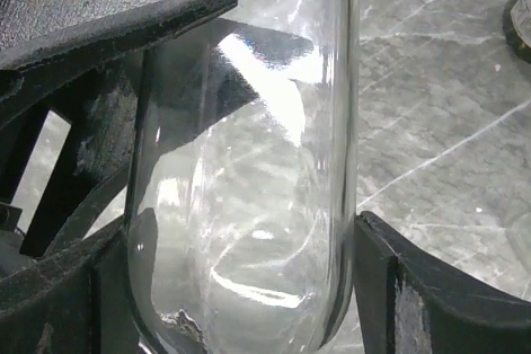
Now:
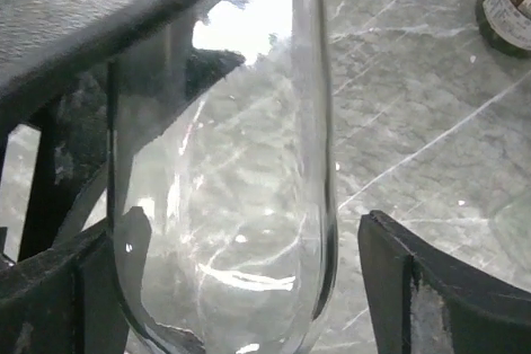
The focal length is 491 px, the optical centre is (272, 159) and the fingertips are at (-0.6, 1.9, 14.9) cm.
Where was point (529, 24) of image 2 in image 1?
out of view
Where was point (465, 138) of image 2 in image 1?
[485, 145]
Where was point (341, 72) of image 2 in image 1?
[365, 74]
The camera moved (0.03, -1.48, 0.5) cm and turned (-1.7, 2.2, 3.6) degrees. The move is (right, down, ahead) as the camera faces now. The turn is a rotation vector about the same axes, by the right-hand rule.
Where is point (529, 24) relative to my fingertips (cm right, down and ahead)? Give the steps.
Same point in image 1: out of view, so can't triangulate
Depth by eye ≈ 28.8 cm
Right of the camera = (x − centre x) × depth ÷ focal length = (529 − 272) × 28.8 ÷ 491 = 15.1 cm
Down from the camera = (y − centre y) × depth ÷ focal length = (24 − 159) × 28.8 ÷ 491 = -7.9 cm
From the fingertips = (right, down, depth) − fingertips = (15.1, -7.9, 28.8) − (-0.6, 1.9, 14.9) = (15.7, -9.8, 13.9) cm
Between the fingers? no
